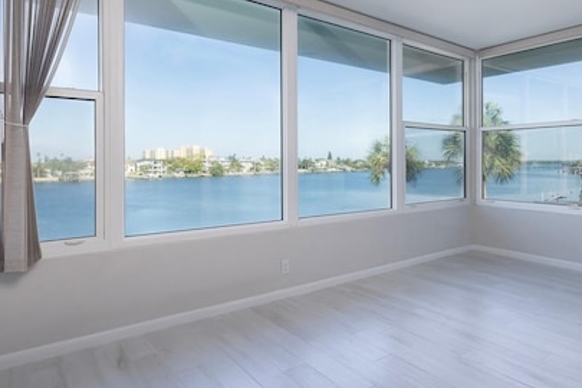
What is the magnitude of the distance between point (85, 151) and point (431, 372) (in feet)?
8.44

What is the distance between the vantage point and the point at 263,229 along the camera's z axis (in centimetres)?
355

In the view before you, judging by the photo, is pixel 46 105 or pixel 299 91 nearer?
pixel 46 105

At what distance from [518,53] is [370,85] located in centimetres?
212

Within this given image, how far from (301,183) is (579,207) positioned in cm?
317

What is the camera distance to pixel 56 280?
2.70 meters

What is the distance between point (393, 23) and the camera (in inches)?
163

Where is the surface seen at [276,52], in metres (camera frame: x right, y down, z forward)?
(-0.12, -1.29, 3.56)

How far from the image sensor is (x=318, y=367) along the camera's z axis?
2.50 meters

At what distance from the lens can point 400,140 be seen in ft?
14.5

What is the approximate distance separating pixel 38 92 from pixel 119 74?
0.52 metres

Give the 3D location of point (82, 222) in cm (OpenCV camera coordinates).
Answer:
(-136, 17, 282)

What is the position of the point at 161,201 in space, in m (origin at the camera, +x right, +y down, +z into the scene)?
(-0.96, 0.04, 3.15)

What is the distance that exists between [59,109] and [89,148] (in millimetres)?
300

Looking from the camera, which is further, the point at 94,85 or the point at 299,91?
the point at 299,91

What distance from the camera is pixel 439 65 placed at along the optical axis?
4887 millimetres

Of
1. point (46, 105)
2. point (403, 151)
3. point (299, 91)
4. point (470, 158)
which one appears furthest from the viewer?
point (470, 158)

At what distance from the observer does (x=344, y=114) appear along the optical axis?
160 inches

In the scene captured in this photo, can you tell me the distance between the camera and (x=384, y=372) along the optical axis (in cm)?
240

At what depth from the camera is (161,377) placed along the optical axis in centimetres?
245

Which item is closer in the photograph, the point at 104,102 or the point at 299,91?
the point at 104,102

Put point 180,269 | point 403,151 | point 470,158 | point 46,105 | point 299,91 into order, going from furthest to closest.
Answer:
point 470,158
point 403,151
point 299,91
point 180,269
point 46,105

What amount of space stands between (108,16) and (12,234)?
4.93 ft
